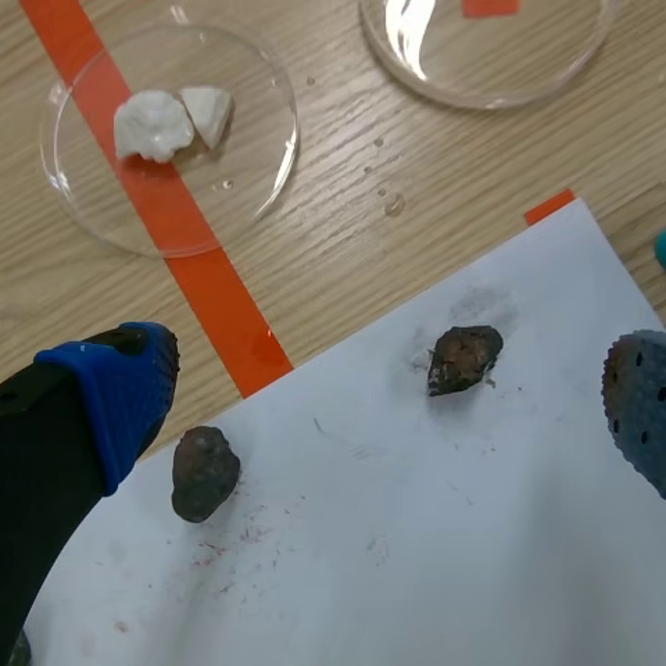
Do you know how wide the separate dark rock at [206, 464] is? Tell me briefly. Close to 0.9 in.
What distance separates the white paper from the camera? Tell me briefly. Close to 7.0 in.
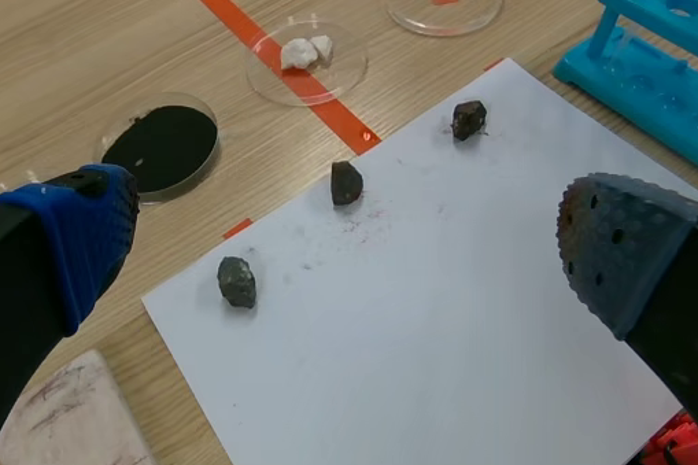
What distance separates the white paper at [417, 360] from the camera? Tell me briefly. Close to 10.8 in.
